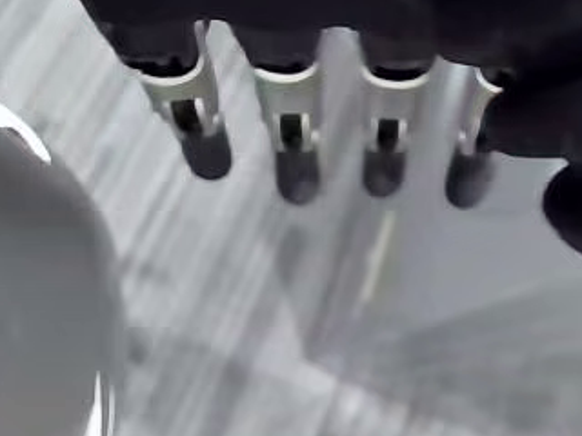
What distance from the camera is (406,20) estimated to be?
9.5cm

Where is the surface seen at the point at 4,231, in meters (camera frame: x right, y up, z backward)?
(-0.068, -0.004, -0.140)

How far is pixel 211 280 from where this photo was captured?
612 mm

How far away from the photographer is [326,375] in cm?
60.6

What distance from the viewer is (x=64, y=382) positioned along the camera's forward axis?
151mm

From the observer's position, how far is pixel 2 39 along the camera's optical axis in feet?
2.12

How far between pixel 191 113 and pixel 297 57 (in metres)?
0.03

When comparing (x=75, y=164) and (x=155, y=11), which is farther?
(x=75, y=164)

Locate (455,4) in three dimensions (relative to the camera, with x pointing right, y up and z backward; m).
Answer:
(0.019, 0.023, -0.065)

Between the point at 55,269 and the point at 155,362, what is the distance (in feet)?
1.46

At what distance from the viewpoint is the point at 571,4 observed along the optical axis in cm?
5.1

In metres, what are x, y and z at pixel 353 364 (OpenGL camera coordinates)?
(0.067, -0.156, -0.565)

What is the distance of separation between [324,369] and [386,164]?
482mm

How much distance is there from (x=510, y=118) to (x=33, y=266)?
124mm

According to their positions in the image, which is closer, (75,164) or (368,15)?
(368,15)

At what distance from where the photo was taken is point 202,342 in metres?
0.59

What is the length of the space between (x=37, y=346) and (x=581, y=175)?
13.3 cm

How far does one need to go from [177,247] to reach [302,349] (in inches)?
7.03

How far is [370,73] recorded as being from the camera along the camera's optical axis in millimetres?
134

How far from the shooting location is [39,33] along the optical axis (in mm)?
659
